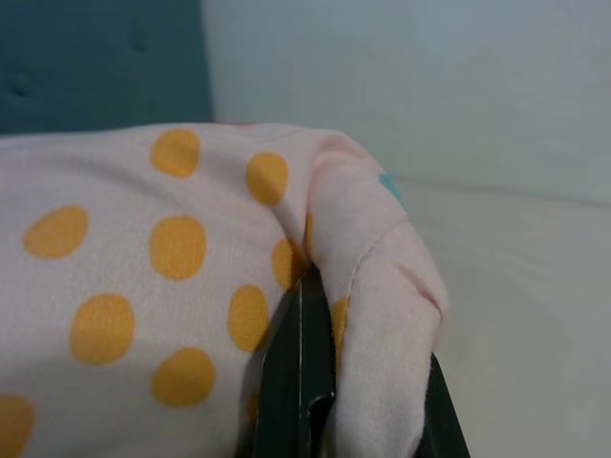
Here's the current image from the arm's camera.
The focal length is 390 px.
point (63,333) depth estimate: 2.6 in.
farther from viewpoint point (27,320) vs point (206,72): Point (206,72).
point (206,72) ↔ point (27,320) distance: 34.7 in.
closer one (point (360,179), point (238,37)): Point (360,179).
